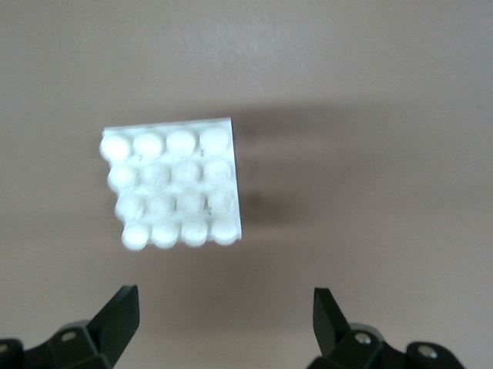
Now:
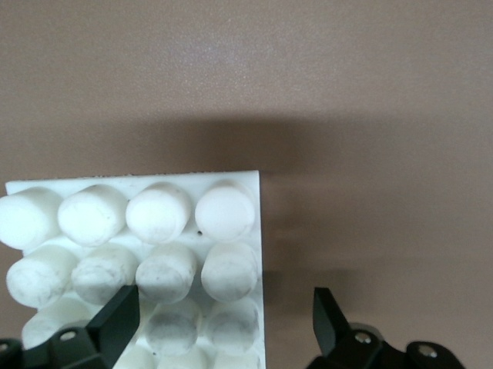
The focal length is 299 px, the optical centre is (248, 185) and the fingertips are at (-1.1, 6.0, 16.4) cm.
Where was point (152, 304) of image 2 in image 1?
[180, 190]
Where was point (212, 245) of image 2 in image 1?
[208, 158]
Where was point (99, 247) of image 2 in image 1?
[153, 161]
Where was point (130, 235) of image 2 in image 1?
[168, 153]
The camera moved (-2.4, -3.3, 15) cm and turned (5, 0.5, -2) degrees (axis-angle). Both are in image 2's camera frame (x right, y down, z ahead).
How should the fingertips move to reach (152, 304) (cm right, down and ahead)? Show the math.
Match in image 1: (180, 190)
Lens distortion: small
Corrected for the turn = (180, 190) rotated by (-5, -0.5, 2) degrees = (176, 214)
Parallax in y = 214 - 304 = -90 px
Pixels from centre = 214 - 185 = 29 px
Depth = (focal length · move down - pixels from centre · move ahead) / parallax = (299 · (-3.3) - 29 · 15) / (-90) = (-986.7 - 435) / (-90) = -1421.7 / (-90) = 15.8 cm
Right of the camera = (x - centre x) · depth / focal length = (152 - 248) · 15.8 / 299 = -5.1 cm
Down from the camera = (y - centre y) · depth / focal length = (304 - 185) · 15.8 / 299 = 6.3 cm
From the fingertips = (right, down, depth) - fingertips = (-5.1, 6.3, 15.8) - (-1.1, 6.0, 16.4) = (-4.0, 0.3, -0.6) cm
Between the fingers? maybe
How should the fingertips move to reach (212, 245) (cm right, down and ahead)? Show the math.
Match in image 1: (208, 158)
Lens distortion: small
Corrected for the turn = (208, 158) rotated by (-5, -0.5, 2) degrees = (206, 183)
Parallax in y = 183 - 245 = -62 px
Pixels from centre = 183 - 185 = -2 px
Depth = (focal length · move down - pixels from centre · move ahead) / parallax = (299 · (-3.3) - (-2) · 15) / (-62) = (-986.7 - (-30)) / (-62) = -956.7 / (-62) = 15.4 cm
Right of the camera = (x - centre x) · depth / focal length = (212 - 248) · 15.4 / 299 = -1.9 cm
Down from the camera = (y - centre y) · depth / focal length = (245 - 185) · 15.4 / 299 = 3.1 cm
From the fingertips = (right, down, depth) - fingertips = (-1.9, 3.1, 15.4) - (-1.1, 6.0, 16.4) = (-0.8, -2.9, -1.0) cm
Between the fingers? no
